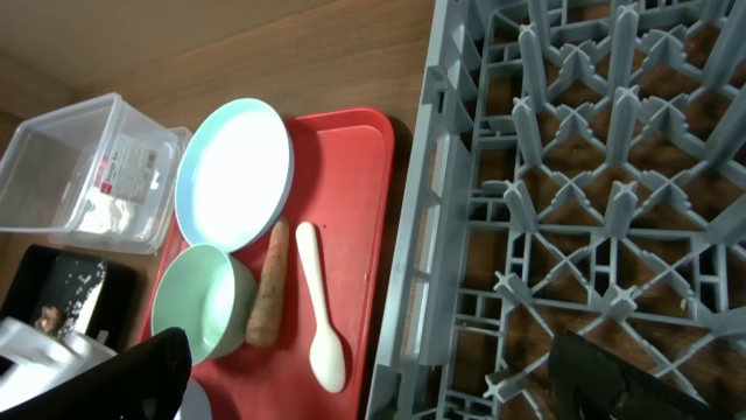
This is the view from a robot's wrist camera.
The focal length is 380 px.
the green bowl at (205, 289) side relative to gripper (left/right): left
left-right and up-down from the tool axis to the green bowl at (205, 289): left 0.182 metres; down 0.183 metres
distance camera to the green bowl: 0.415 metres
